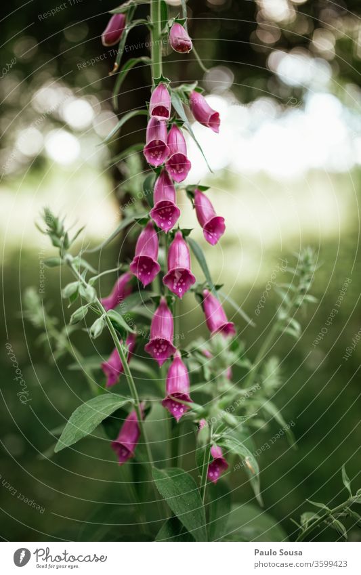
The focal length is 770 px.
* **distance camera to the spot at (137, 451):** 593 millimetres
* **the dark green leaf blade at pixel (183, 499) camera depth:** 521 millimetres
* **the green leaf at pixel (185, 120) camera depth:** 490 millimetres
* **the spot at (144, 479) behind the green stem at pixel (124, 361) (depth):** 88 millimetres
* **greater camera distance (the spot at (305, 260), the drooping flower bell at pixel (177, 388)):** the spot at (305, 260)
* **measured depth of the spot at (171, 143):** 519 millimetres
